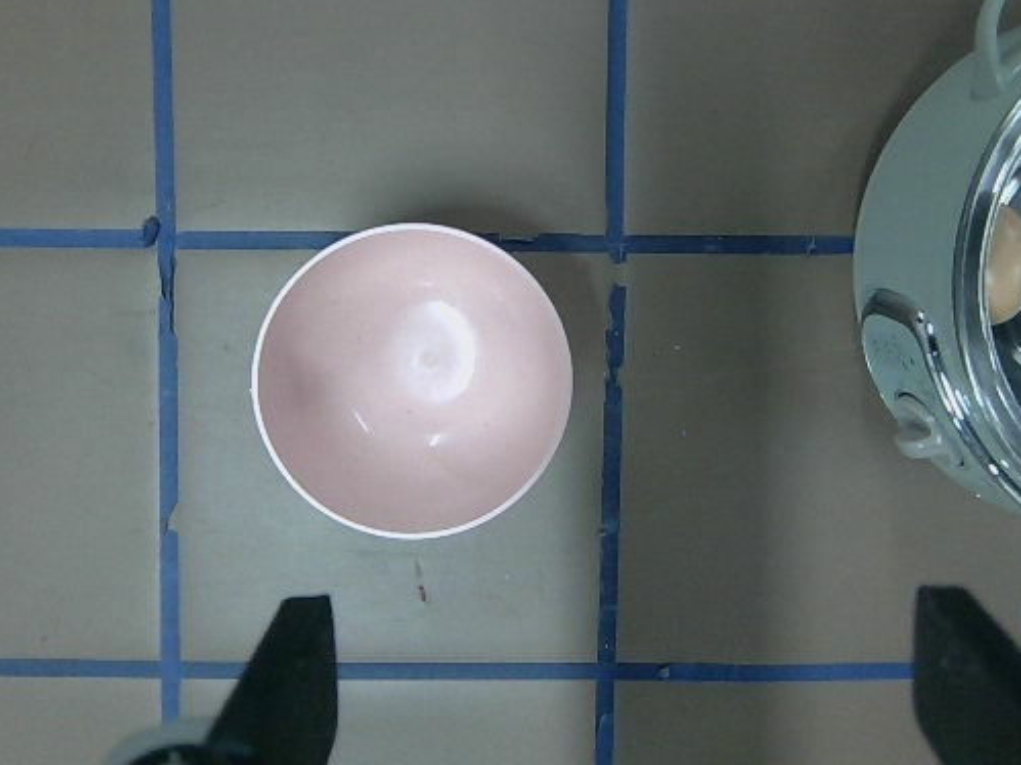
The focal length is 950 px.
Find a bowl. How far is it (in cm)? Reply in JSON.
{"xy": [412, 375], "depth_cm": 50.2}
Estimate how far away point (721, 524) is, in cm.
51.8
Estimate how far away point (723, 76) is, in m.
0.498
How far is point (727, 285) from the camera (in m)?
0.507
